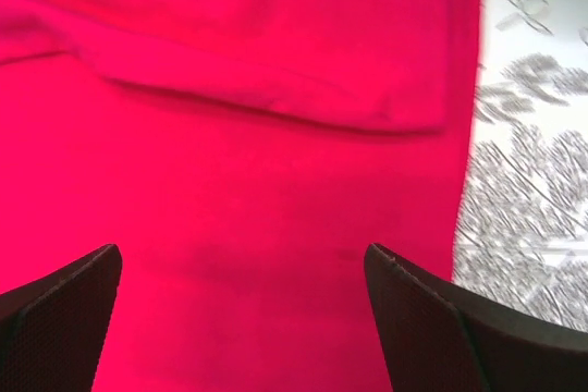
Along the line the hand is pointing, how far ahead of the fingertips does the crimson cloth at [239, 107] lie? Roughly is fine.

The forward offset of the crimson cloth at [239, 107] from the gripper's fingertips along the gripper's axis is 8cm.

